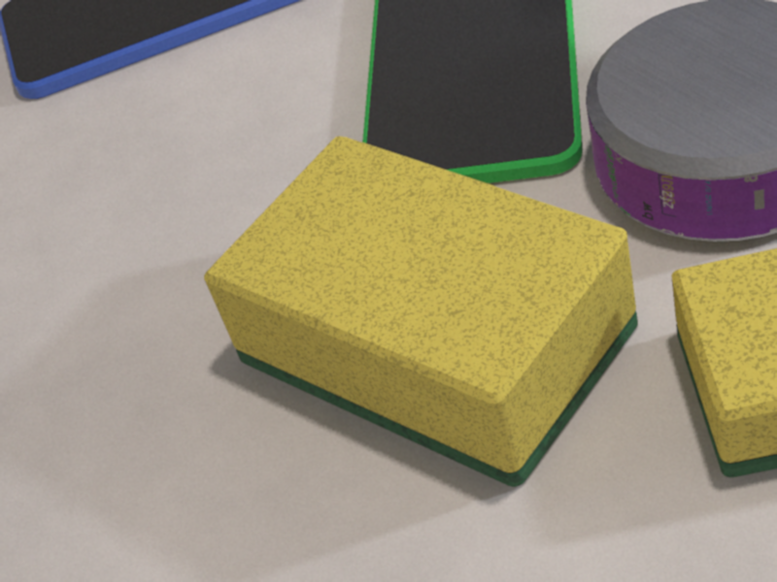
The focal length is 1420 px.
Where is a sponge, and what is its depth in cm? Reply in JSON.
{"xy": [429, 304], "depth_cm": 39.2}
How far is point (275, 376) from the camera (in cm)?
43.8
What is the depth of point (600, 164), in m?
0.450
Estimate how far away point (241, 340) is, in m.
0.434
